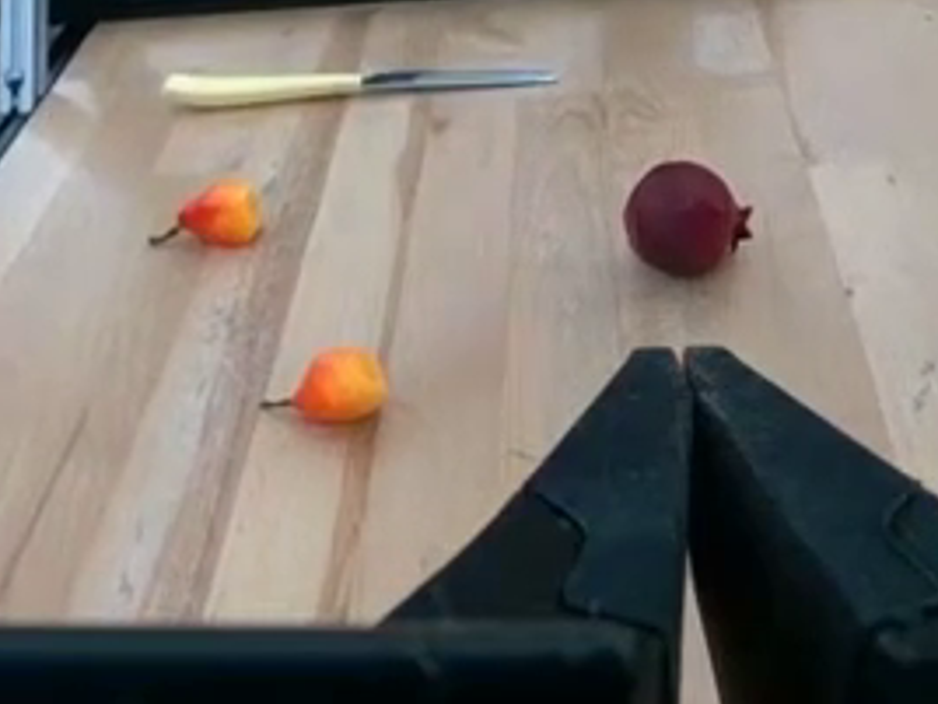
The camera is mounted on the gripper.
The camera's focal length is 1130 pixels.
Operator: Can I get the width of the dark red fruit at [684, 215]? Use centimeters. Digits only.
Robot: 4.6
